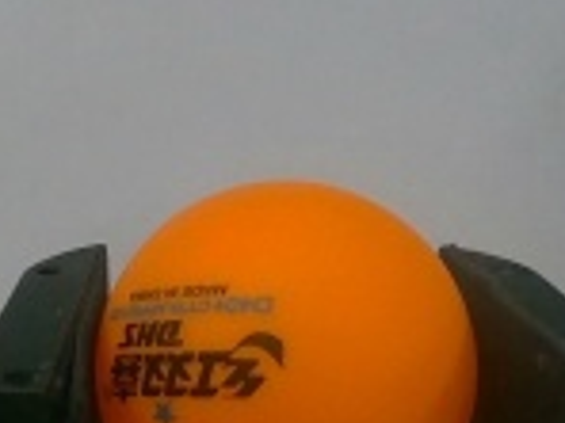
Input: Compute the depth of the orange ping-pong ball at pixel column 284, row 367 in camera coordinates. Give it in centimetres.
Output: 7.5
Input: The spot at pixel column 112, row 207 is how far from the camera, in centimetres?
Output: 15.5
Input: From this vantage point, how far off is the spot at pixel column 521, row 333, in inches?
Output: 3.3
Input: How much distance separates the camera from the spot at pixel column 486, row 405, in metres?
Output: 0.090
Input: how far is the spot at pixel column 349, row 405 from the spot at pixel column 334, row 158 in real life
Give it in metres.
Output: 0.100
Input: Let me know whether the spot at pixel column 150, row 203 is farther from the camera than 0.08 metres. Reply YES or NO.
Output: YES
